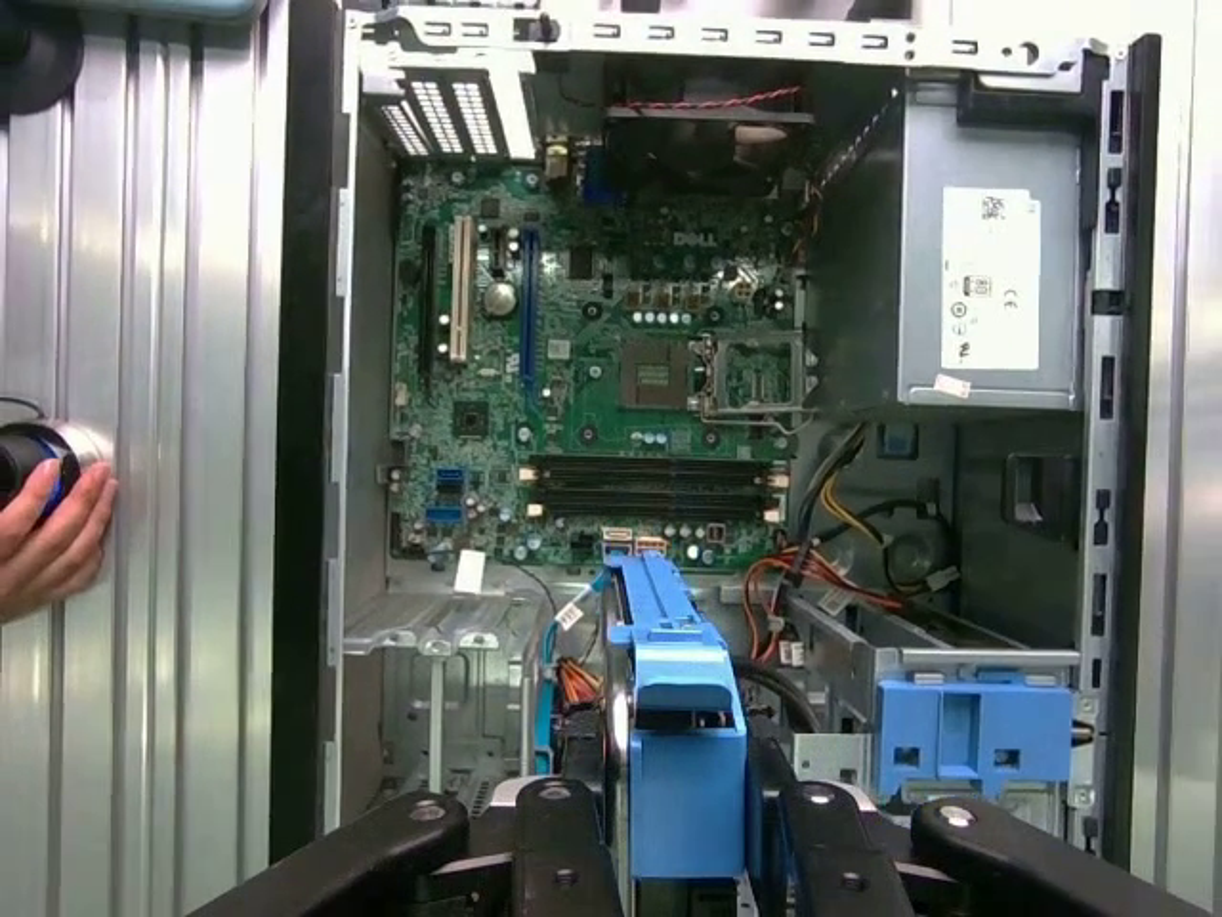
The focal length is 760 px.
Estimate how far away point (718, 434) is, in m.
0.461
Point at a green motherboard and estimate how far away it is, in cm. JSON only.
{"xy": [596, 354], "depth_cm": 45.9}
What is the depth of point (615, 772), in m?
0.139
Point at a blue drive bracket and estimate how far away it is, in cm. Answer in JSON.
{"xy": [690, 725], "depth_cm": 14.1}
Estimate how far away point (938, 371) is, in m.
0.323
